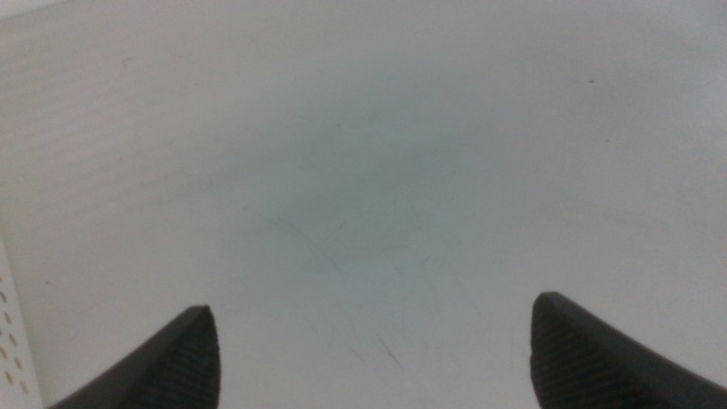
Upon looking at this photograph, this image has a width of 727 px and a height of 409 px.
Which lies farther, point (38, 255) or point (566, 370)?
point (38, 255)

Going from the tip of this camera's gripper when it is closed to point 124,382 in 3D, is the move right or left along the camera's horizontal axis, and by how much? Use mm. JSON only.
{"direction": "left", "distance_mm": 42}

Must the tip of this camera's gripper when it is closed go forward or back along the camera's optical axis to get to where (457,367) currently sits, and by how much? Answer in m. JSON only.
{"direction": "forward", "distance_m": 0.183}

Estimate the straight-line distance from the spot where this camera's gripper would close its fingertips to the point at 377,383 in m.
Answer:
0.193

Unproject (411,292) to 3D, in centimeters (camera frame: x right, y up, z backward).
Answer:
(3.2, -5.7, -33.4)

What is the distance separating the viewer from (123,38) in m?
0.509

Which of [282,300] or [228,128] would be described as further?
[228,128]

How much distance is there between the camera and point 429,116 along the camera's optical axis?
0.435 metres

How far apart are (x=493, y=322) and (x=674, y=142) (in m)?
0.223

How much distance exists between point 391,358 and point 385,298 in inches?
1.56

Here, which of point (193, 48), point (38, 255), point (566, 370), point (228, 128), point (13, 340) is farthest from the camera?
point (193, 48)

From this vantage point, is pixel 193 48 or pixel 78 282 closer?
pixel 78 282

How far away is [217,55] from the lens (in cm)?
49.0

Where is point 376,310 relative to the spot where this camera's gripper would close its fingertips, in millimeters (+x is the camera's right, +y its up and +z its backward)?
(5, -36, -207)

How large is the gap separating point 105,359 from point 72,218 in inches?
4.71

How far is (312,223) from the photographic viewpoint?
36.9cm

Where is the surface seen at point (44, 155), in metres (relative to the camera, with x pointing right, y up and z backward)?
(-0.256, 0.040, -0.416)

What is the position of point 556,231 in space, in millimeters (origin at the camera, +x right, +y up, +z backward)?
(134, -18, -360)

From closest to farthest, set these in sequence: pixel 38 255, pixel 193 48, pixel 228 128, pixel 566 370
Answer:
pixel 566 370 → pixel 38 255 → pixel 228 128 → pixel 193 48

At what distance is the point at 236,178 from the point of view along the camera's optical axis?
39.6cm

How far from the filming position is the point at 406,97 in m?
0.450

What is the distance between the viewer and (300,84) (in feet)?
1.516

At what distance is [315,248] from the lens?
356 millimetres

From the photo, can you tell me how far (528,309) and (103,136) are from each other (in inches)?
14.01

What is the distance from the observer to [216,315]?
0.326 metres

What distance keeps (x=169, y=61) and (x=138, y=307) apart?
254 mm

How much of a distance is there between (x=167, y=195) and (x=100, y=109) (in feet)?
0.412
